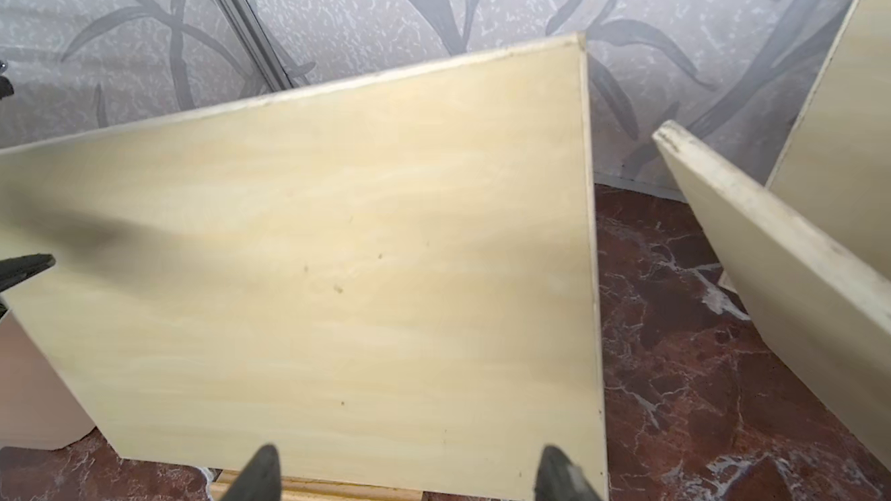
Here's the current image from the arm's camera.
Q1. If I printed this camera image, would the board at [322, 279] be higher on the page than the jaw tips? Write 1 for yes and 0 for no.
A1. 1.

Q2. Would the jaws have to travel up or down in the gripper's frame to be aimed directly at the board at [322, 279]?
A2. Move down.

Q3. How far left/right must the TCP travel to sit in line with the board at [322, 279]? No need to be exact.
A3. Something like 5 centimetres left.

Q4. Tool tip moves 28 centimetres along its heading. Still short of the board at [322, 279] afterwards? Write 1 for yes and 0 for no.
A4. 0

